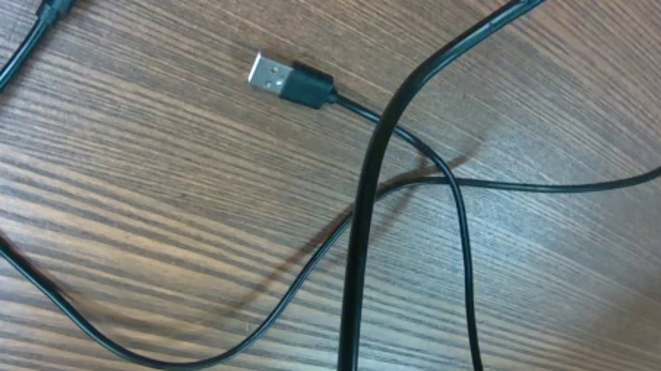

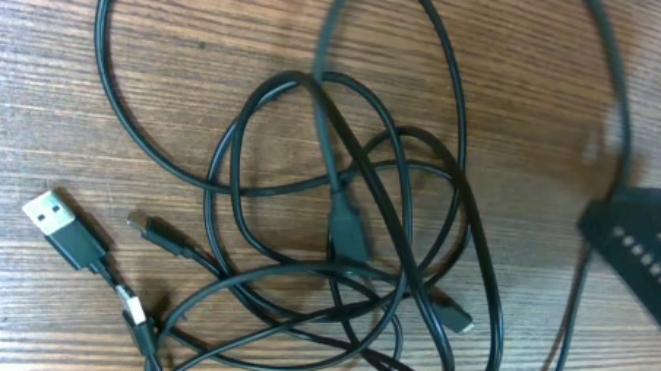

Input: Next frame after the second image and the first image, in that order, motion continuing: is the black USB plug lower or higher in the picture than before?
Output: Higher
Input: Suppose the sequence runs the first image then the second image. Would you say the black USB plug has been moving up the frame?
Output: No
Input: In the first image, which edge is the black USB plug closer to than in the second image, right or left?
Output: Right
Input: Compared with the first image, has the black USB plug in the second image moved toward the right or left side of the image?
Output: Left
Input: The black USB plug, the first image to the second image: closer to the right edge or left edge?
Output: Left edge
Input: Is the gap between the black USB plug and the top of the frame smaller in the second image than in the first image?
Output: No
